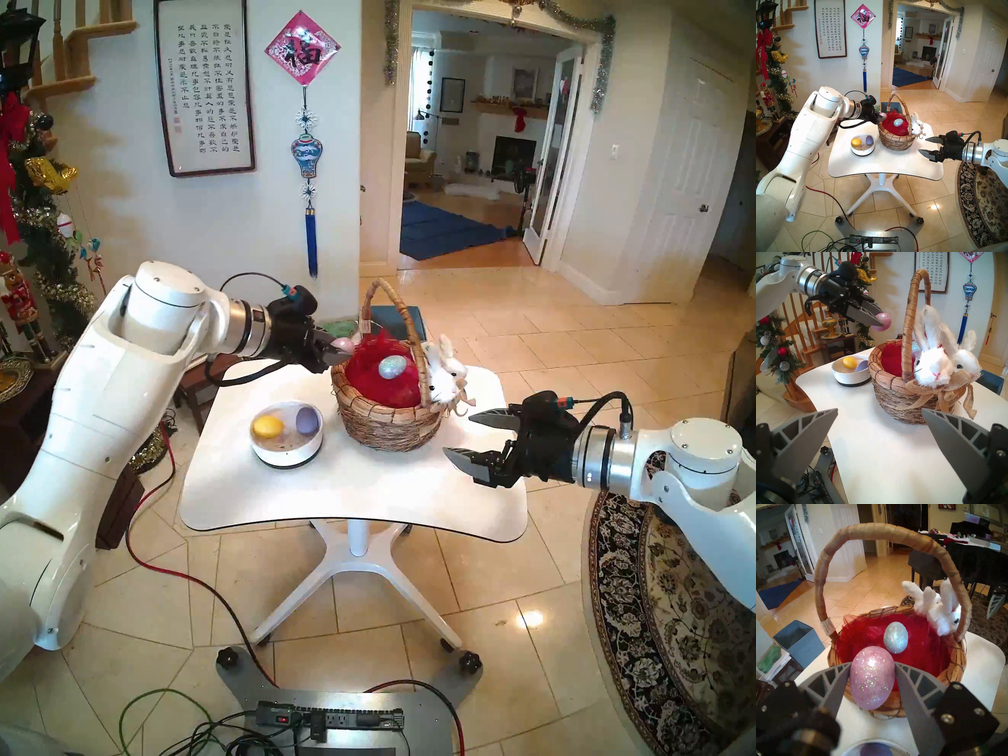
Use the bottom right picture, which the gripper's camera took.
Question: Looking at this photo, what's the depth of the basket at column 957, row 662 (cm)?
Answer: It's roughly 18.1 centimetres from the lens.

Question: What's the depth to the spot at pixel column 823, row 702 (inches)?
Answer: About 2.6 inches.

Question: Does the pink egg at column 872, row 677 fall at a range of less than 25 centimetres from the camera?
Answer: Yep

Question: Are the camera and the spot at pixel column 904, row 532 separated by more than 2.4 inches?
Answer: Yep

